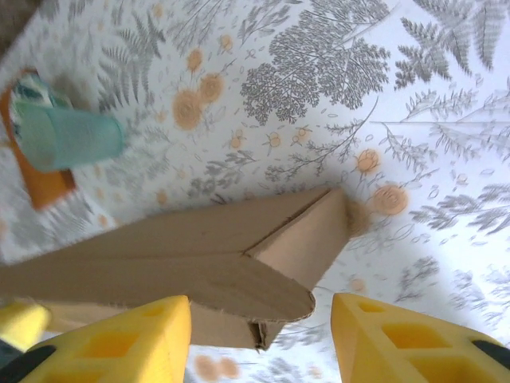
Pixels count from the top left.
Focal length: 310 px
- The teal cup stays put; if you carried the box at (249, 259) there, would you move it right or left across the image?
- Left
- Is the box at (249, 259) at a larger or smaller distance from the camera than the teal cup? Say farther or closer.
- Closer
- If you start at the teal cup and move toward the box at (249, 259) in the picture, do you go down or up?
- Down
